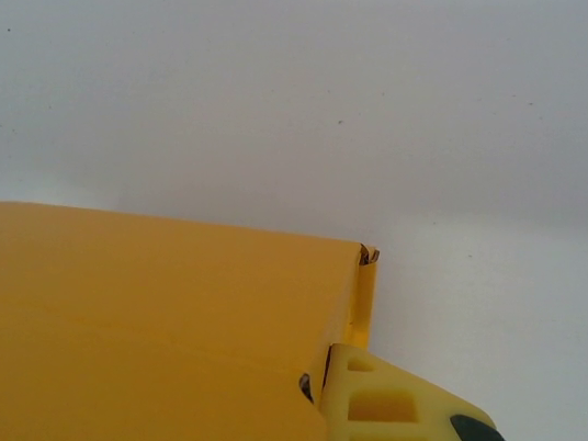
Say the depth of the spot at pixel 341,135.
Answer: ~23 cm
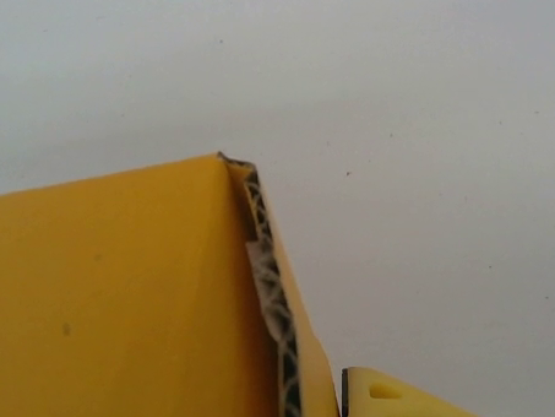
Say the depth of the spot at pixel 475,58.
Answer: ~22 cm
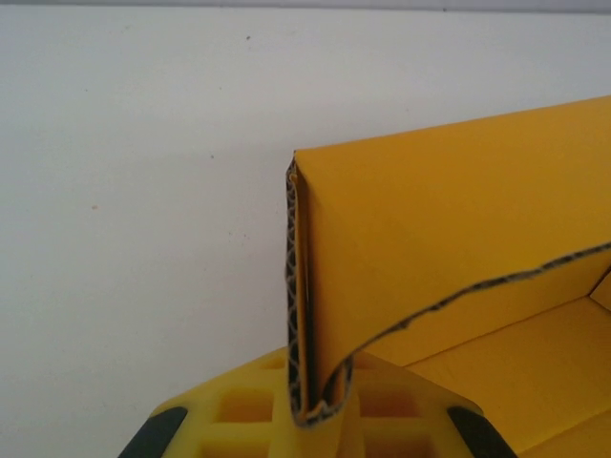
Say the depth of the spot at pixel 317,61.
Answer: ~33 cm
